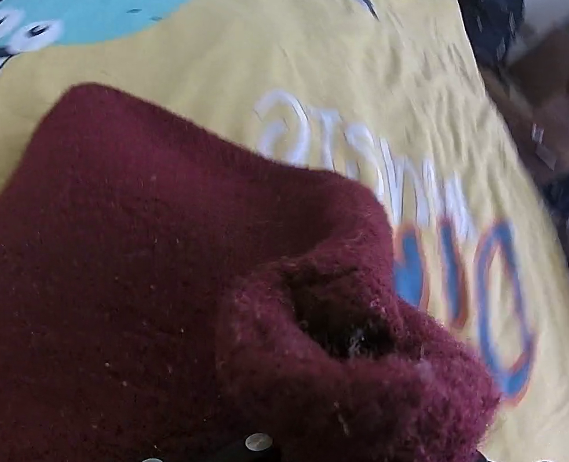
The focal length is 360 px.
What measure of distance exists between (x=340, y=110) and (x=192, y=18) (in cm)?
21.8

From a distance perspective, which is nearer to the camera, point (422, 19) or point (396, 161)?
point (396, 161)

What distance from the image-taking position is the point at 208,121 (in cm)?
28.5

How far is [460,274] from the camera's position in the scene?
12.26 inches

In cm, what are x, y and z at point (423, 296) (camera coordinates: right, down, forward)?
(11.5, 5.3, 27.5)

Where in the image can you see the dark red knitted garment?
(143, 297)

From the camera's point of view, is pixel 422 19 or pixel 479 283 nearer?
pixel 479 283

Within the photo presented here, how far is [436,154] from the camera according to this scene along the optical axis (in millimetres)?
425

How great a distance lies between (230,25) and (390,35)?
379mm

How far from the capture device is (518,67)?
135.0 cm

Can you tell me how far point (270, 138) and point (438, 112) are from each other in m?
0.337

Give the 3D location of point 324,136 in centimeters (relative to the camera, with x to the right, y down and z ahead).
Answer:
(3.6, -9.2, 33.6)

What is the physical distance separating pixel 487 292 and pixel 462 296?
4.8cm

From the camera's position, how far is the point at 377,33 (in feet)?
1.904

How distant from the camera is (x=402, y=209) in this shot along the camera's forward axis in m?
0.327

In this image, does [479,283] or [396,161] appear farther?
[396,161]

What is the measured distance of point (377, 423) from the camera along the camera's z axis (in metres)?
0.054

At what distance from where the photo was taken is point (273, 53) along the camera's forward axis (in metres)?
0.377
